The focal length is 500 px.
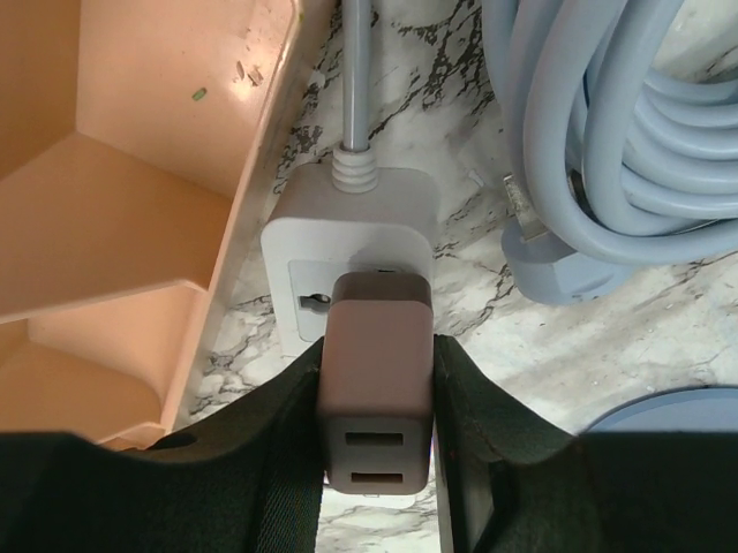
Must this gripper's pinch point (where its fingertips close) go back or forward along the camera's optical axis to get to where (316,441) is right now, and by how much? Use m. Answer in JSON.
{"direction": "back", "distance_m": 0.031}

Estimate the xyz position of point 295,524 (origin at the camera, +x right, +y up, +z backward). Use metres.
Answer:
(-0.014, -0.048, -0.098)

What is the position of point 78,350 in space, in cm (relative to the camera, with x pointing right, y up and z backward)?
(-10.8, -2.8, -19.4)

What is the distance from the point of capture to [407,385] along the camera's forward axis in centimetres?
11.0

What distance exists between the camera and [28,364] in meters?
0.188

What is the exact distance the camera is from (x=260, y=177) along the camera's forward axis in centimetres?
13.3

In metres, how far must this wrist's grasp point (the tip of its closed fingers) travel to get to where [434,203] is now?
0.045

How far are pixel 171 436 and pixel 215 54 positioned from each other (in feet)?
0.347

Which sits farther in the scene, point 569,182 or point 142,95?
point 142,95

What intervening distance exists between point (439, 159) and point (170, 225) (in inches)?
3.23

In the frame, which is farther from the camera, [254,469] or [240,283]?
[240,283]

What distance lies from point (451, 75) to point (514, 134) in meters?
0.057

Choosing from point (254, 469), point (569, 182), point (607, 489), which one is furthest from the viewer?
point (569, 182)

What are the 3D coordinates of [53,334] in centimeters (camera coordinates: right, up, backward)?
(-11.5, -2.1, -19.0)

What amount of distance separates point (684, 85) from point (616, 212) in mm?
41

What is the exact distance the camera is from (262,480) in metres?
0.074

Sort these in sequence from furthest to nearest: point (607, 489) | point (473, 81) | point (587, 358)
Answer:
point (587, 358)
point (473, 81)
point (607, 489)

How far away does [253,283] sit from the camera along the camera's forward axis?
0.196 m

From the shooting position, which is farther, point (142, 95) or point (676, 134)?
point (142, 95)

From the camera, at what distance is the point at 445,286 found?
18.1 cm

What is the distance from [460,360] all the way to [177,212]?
96 millimetres

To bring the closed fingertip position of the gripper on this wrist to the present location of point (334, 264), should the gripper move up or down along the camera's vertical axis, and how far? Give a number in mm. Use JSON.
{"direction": "up", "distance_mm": 24}

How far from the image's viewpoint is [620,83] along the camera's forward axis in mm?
75

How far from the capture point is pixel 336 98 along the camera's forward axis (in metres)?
0.144

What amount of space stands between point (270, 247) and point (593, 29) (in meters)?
0.099

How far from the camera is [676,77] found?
0.123m

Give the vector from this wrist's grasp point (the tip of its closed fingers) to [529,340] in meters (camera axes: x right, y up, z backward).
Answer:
(0.059, -0.005, -0.043)
